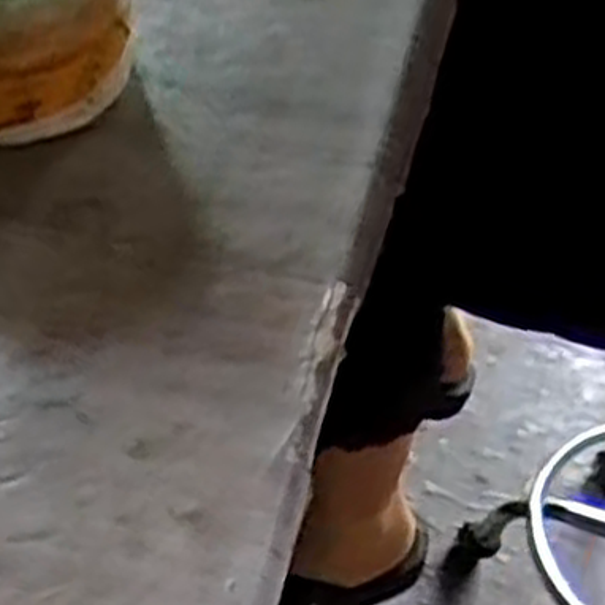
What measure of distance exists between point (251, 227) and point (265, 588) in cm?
11.4

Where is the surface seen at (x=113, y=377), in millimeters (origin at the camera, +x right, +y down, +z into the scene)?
(-47, 19, 281)

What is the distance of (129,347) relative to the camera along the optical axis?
29.0cm

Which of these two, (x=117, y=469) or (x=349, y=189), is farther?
(x=349, y=189)

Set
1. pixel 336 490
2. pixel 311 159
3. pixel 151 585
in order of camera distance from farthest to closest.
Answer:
pixel 336 490 → pixel 311 159 → pixel 151 585

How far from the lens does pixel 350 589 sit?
85.0 cm

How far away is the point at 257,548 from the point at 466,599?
0.883 m

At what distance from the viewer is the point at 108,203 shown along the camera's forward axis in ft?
1.065

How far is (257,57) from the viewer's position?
1.240 ft

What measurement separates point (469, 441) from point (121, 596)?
0.994 meters

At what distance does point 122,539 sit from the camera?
0.248m

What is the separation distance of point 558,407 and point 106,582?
1.041 meters

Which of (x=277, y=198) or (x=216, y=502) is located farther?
(x=277, y=198)

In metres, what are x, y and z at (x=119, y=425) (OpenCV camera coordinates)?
(-0.044, 0.029, 0.270)

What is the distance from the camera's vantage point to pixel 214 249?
315mm

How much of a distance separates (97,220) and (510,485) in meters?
0.936

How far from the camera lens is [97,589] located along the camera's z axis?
0.782 ft

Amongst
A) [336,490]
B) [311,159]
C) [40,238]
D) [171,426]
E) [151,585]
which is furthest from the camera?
[336,490]

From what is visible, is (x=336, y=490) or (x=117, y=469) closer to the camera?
(x=117, y=469)

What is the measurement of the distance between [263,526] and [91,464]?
43 millimetres

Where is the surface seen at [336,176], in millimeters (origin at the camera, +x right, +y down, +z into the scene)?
(10, -37, 341)

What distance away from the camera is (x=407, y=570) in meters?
0.855

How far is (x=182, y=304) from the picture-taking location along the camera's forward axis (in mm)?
300
